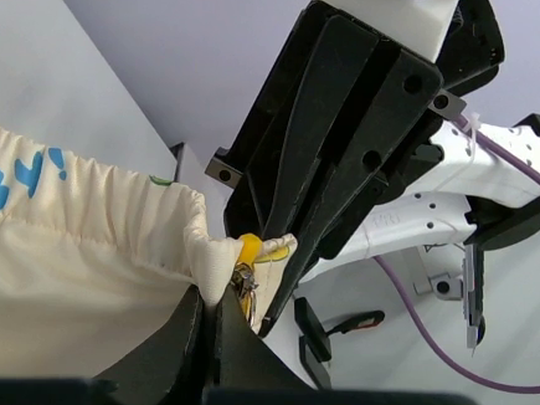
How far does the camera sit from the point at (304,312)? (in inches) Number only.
39.5

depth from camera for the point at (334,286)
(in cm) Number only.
110.9

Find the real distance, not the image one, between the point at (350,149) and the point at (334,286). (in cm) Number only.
94.9

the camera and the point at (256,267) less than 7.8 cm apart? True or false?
false

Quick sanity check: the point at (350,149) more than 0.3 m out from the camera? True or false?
false

